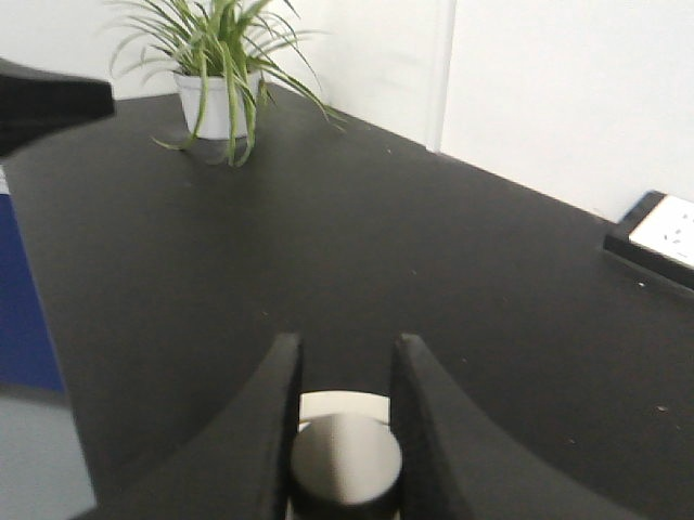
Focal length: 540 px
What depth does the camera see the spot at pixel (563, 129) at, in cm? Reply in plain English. The spot at pixel (563, 129) sits 83.7 centimetres from the camera.
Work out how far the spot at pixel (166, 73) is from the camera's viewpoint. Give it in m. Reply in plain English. In this image, the depth of the spot at pixel (166, 73) is roughly 1.435 metres.
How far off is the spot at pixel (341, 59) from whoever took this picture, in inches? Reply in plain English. The distance between the lens and the spot at pixel (341, 59) is 50.9 inches.
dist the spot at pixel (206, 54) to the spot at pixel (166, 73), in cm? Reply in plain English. The actual distance between the spot at pixel (206, 54) and the spot at pixel (166, 73) is close to 45.4 centimetres.
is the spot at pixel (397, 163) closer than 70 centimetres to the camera no
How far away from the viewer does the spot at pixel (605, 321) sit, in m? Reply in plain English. Relative to the camera, the spot at pixel (605, 321) sits at a depth of 0.587 metres.
